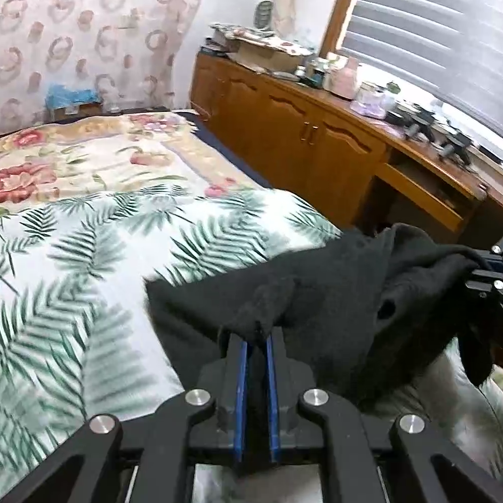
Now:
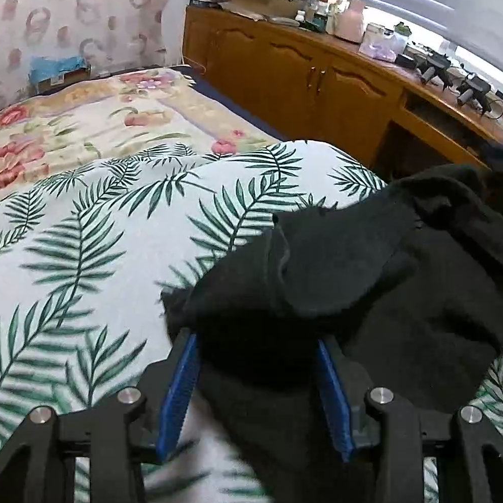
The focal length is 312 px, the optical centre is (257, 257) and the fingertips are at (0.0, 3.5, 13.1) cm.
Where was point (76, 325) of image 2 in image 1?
[86, 299]
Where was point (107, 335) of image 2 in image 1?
[107, 307]
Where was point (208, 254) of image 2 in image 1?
[182, 264]
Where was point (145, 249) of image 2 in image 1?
[139, 257]
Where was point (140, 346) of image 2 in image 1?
[128, 317]
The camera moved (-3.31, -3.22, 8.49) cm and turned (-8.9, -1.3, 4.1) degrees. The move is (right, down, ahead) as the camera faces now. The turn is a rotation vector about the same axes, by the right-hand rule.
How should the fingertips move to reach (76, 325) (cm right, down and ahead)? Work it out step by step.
Match in image 1: (86, 299)
Lens distortion: noticeable, but triangulation still works here
Without the rotation = (86, 299) rotated by (8.9, 1.3, -4.1) degrees = (99, 262)
Disparity in y = 262 - 325 = -63 px
Pixels from centre = 262 - 257 = 5 px
Depth = (focal length * move down - pixels from centre * move ahead) / disparity = (312 * (-3.22) - 5 * 8.49) / (-63) = (-1004.64 - 42.45) / (-63) = -1047.09 / (-63) = 16.6 cm
Right of the camera: about -11.2 cm
Down from the camera: about 4.2 cm
Offset = (right, down, depth) - fingertips = (-11.2, 4.2, 16.6) - (0.0, 3.5, 13.1) = (-11.2, 0.7, 3.5) cm
Between the fingers? no
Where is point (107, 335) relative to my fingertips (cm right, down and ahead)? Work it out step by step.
Match in image 1: (107, 307)
Lens distortion: noticeable, but triangulation still works here
Without the rotation = (107, 307) rotated by (8.9, 1.3, -4.1) degrees = (120, 268)
Disparity in y = 268 - 335 = -67 px
Pixels from centre = 268 - 257 = 11 px
Depth = (focal length * move down - pixels from centre * move ahead) / disparity = (312 * (-3.22) - 11 * 8.49) / (-67) = (-1004.64 - 93.39) / (-67) = -1098.03 / (-67) = 16.4 cm
Right of the camera: about -8.9 cm
Down from the camera: about 4.6 cm
Offset = (right, down, depth) - fingertips = (-8.9, 4.6, 16.4) - (0.0, 3.5, 13.1) = (-8.9, 1.1, 3.3) cm
Between the fingers? no
